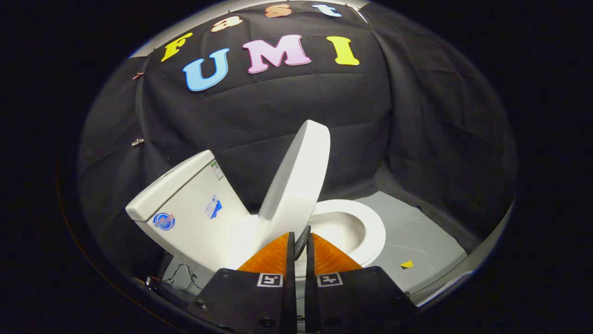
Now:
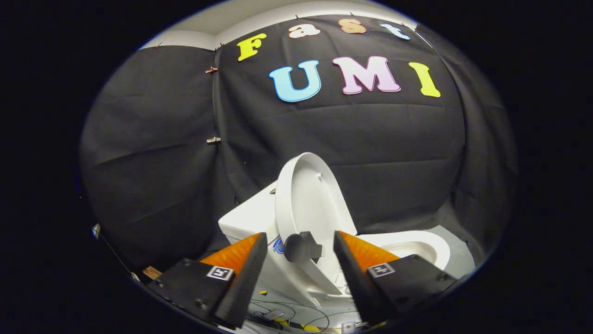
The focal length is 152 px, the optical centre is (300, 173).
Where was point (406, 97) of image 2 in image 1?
[316, 68]
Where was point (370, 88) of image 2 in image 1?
[277, 64]
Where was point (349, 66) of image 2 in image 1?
[258, 47]
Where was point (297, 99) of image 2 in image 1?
[205, 87]
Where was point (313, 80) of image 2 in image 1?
[221, 66]
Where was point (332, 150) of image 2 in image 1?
[240, 130]
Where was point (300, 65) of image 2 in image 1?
[211, 55]
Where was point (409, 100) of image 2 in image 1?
[320, 70]
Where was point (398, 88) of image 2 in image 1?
[308, 60]
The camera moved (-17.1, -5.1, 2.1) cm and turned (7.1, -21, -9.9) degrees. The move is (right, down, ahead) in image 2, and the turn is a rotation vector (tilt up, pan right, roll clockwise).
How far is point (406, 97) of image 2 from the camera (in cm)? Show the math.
Match in image 1: (316, 68)
Lens distortion: too large to triangulate
Depth by eye ≈ 60.1 cm
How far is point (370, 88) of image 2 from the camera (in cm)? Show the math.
Match in image 1: (277, 64)
Lens distortion: too large to triangulate
Depth by eye ≈ 65.3 cm
